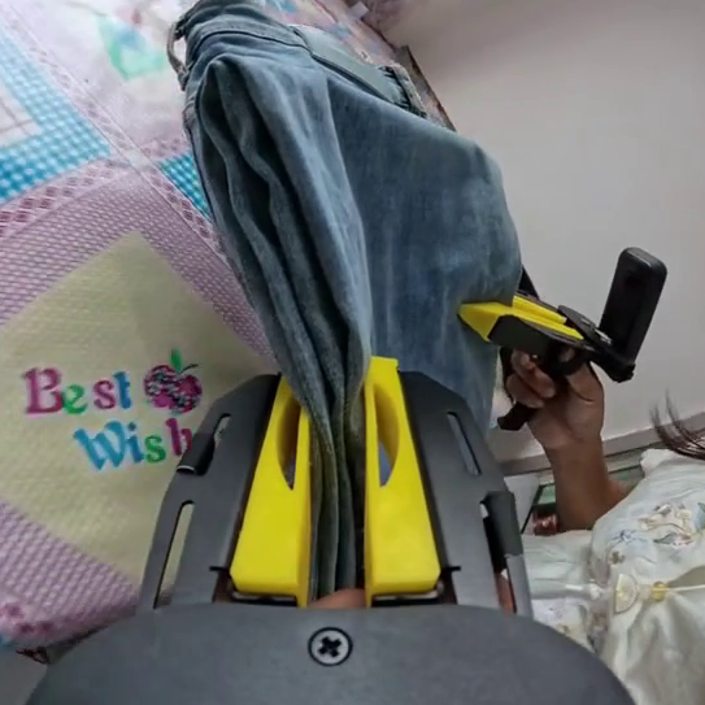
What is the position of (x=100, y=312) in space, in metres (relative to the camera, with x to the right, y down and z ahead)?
(-0.142, -0.024, 0.177)

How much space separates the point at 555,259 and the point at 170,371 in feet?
5.051

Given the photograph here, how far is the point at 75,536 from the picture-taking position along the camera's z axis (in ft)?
0.440

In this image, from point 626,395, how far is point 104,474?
5.180 ft

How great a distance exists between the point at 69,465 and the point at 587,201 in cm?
172.0

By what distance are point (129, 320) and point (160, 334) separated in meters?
0.021

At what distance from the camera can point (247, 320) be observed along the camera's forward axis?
263 mm

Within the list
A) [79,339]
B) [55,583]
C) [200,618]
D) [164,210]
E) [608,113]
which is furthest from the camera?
[608,113]

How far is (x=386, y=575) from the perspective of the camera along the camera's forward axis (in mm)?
63

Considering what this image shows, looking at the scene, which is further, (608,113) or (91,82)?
(608,113)

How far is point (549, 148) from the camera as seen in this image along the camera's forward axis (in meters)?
1.336

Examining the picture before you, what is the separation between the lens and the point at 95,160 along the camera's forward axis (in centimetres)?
19.1

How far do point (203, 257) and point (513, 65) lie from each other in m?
1.954

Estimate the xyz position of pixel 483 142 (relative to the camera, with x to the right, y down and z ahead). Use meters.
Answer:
(0.619, -0.993, 1.510)

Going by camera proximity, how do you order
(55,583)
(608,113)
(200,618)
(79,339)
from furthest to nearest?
(608,113) > (79,339) > (55,583) > (200,618)

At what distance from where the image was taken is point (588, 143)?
48.63 inches

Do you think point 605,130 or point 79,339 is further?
point 605,130

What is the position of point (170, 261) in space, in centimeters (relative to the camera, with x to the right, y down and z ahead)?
(-12.1, -6.2, 22.4)

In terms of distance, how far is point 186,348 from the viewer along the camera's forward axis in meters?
0.218

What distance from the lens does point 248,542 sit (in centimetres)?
6.7

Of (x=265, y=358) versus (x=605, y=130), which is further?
(x=605, y=130)

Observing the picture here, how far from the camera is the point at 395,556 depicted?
2.61 inches

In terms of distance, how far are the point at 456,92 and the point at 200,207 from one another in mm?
1897
